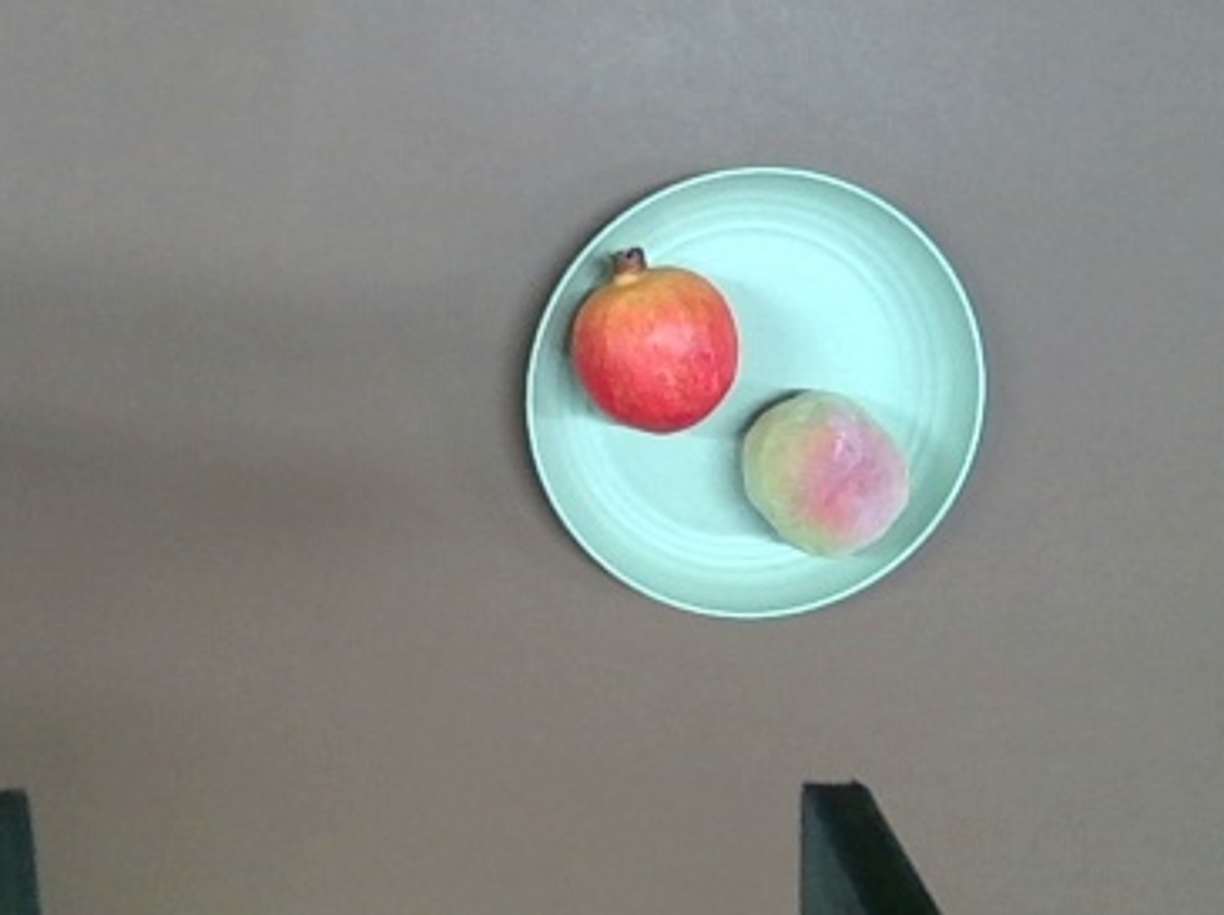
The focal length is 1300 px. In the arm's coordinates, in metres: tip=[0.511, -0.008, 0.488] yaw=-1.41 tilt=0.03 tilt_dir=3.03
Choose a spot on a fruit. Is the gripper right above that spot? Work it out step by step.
Fruit: at (655, 323)
Where the gripper would land: (480, 315)
Offset right in the picture ≈ 0.079 m
Offset up in the picture ≈ 0.004 m
Picture right, in the arm's axes = (cos(yaw), sin(yaw)) = (cos(-1.41), sin(-1.41)) = (0.160, -0.987)
Picture up, in the arm's axes = (-sin(yaw), cos(yaw)) = (0.987, 0.160)
Move = offset right * picture right + offset up * picture up = 0.079 * (0.160, -0.987) + 0.004 * (0.987, 0.160) = (0.017, -0.077) m
Target = tip + move = (0.511, -0.008) + (0.017, -0.077) = (0.528, -0.085) m
Distance to move = sqrt(0.017^2 + (-0.077)^2) = 0.079 m
Lined up (within 0.02 m)? 0.079 >= 0.02, so no
